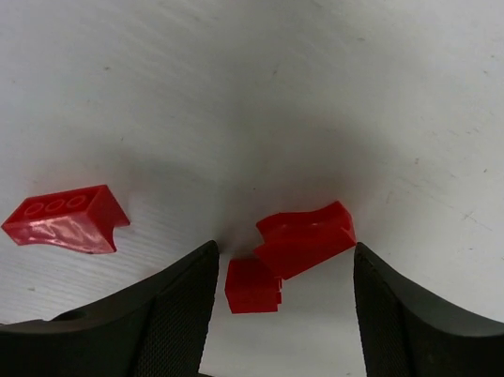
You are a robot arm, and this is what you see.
The left/right displacement of the red lego at (78,220) relative to the tool tip is 67 mm left.
